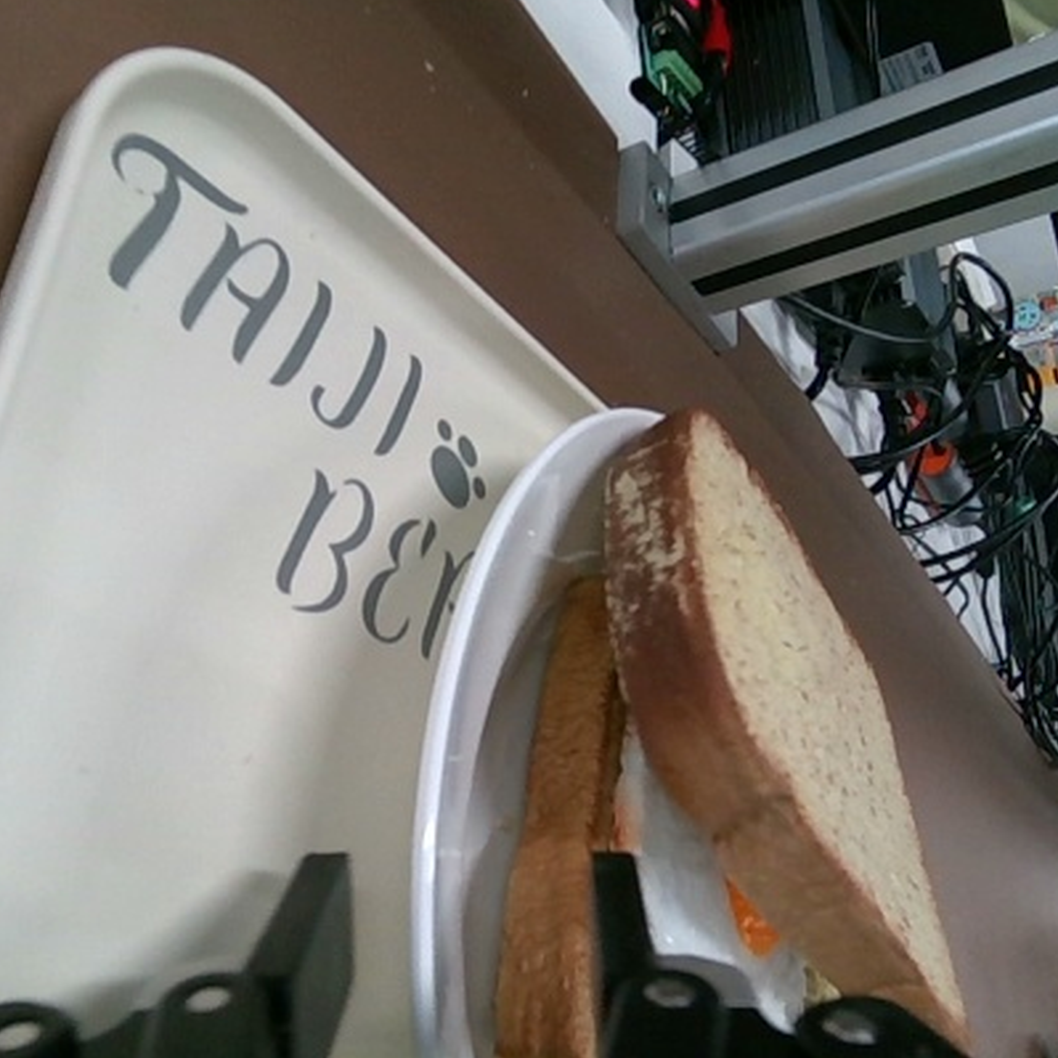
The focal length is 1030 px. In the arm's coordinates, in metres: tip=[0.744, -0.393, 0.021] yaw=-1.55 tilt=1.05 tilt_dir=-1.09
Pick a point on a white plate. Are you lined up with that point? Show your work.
White plate: at (539, 542)
Where the gripper would land if lowered vertically: (367, 907)
Gap right in the image: about 0.020 m
Gap up in the image: about 0.066 m
Image right, in the arm's axes = (cos(yaw), sin(yaw)) = (cos(-1.55), sin(-1.55)) = (0.021, -1.000)
Image up, in the arm's axes = (-sin(yaw), cos(yaw)) = (1.000, 0.021)
Move = gap right * image right + gap up * image up = 0.020 * (0.021, -1.000) + 0.066 * (1.000, 0.021) = (0.066, -0.019) m
Target = tip + move = (0.744, -0.393) + (0.066, -0.019) = (0.810, -0.412) m
Length of the move = sqrt(0.066^2 + (-0.019)^2) = 0.069 m
Lined up (within 0.02 m)? 0.069 >= 0.02, so no
